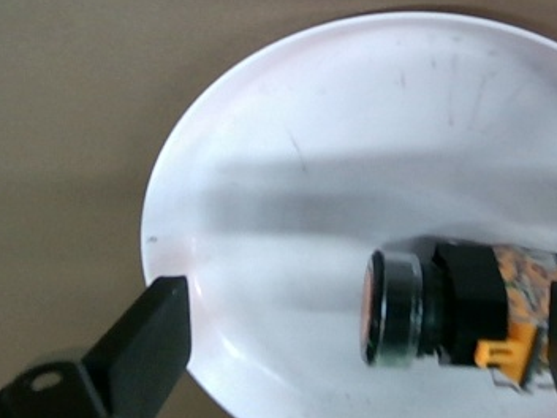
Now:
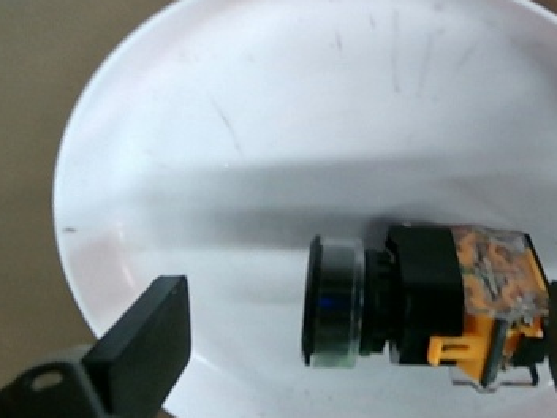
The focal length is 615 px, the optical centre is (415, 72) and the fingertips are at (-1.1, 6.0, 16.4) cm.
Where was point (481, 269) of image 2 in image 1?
[521, 284]
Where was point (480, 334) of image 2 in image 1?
[521, 341]
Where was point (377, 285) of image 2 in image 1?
[433, 296]
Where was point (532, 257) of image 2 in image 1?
out of view
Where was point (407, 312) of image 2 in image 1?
[459, 320]
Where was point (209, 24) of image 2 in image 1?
[288, 63]
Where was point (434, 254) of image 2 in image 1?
[480, 269]
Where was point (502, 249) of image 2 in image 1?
[537, 266]
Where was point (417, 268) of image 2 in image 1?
[466, 281]
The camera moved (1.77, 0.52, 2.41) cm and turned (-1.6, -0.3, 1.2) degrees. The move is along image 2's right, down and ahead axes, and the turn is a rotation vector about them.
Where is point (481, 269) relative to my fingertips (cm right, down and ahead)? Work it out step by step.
Same point in image 1: (521, 284)
Lens distortion: small
Corrected for the turn = (521, 284) rotated by (1.6, 0.3, -1.2) degrees = (528, 263)
Shift in x = 528 - 481 = 47 px
Pixels from centre = 528 - 415 = 113 px
Depth = (focal length · move right - pixels from centre · move ahead) / shift = (615 · 1.77 - 113 · 2.41) / 47 = (1088.55 - 272.33) / 47 = 816.22 / 47 = 17.4 cm
Right of the camera = (x - centre x) · depth / focal length = (481 - 415) · 17.4 / 615 = 1.9 cm
Down from the camera = (y - centre y) · depth / focal length = (269 - 72) · 17.4 / 615 = 5.6 cm
From the fingertips = (right, down, depth) - fingertips = (1.9, 5.6, 17.4) - (-1.1, 6.0, 16.4) = (3.0, -0.4, 1.0) cm
Is that point where the fingertips would close? maybe
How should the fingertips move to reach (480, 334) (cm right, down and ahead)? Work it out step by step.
Same point in image 1: (521, 341)
Lens distortion: small
Corrected for the turn = (521, 341) rotated by (1.6, 0.3, -1.2) degrees = (528, 319)
Shift in x = 528 - 480 = 48 px
Pixels from centre = 528 - 415 = 113 px
Depth = (focal length · move right - pixels from centre · move ahead) / shift = (615 · 1.77 - 113 · 2.41) / 48 = (1088.55 - 272.33) / 48 = 816.22 / 48 = 17.0 cm
Right of the camera = (x - centre x) · depth / focal length = (480 - 415) · 17.0 / 615 = 1.8 cm
Down from the camera = (y - centre y) · depth / focal length = (334 - 72) · 17.0 / 615 = 7.2 cm
From the fingertips = (right, down, depth) - fingertips = (1.8, 7.2, 17.0) - (-1.1, 6.0, 16.4) = (2.9, 1.2, 0.6) cm
Is that point where the fingertips would close? maybe
